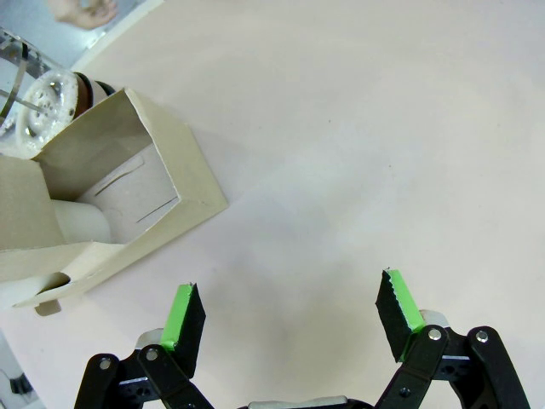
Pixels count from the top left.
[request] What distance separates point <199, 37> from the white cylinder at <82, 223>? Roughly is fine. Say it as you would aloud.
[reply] twenty centimetres
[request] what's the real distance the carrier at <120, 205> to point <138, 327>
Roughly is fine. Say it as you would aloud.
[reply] eleven centimetres
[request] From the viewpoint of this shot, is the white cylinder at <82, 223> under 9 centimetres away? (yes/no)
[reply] no
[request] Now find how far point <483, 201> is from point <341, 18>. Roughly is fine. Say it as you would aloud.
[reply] twenty-one centimetres
